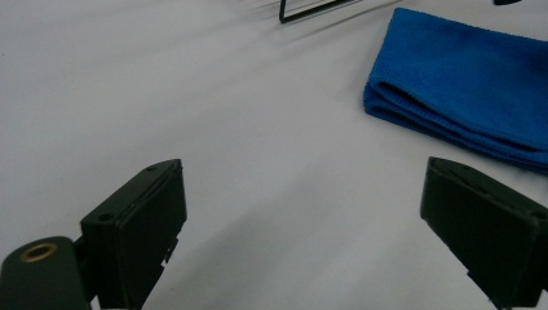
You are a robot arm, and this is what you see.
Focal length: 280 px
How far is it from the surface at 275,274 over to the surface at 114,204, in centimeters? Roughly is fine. 9 centimeters.
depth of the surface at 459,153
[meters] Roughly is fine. 0.19 meters.
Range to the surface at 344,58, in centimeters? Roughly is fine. 24 centimeters.
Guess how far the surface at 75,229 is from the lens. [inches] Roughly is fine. 5 inches.
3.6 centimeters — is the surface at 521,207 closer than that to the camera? Nope.
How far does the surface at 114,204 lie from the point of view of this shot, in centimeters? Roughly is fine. 7 centimeters.
